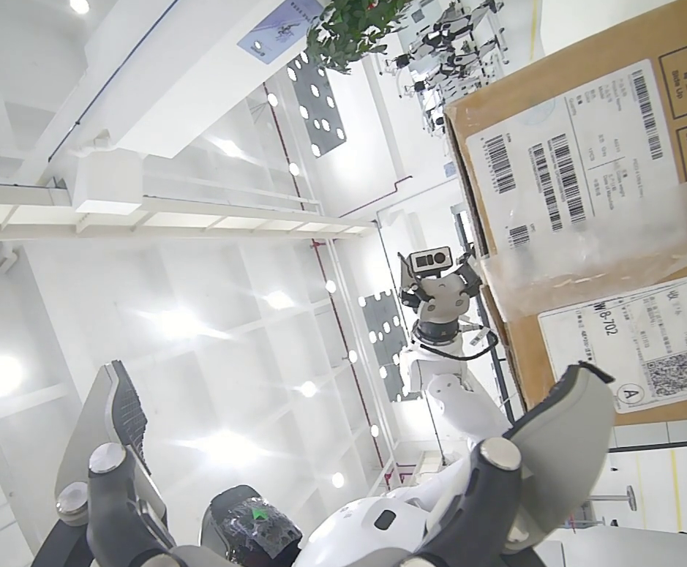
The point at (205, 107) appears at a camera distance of 143.6 in.
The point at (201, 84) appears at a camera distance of 130.6 in.
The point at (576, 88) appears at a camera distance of 8.5 in.
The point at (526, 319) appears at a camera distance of 9.5 in.
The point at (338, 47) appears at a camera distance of 120.9 in.
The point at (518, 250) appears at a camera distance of 9.3 in.
